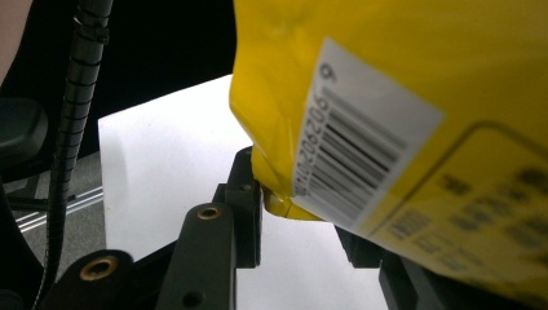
The range from the camera to the spot at (370, 105) is 0.046m.
The range from the camera to the spot at (513, 122) is 0.035m.
The range from the camera to the spot at (137, 292) is 0.063m.
The range from the camera to the spot at (14, 118) is 0.231m.
The range from the camera to the spot at (93, 269) is 0.061m.
The range from the camera to the spot at (14, 185) is 1.187m.
In this image, the depth of the spot at (145, 49) is roughly 0.796m.
The spot at (14, 185) and the spot at (513, 122) sit about 1.620m from each other.
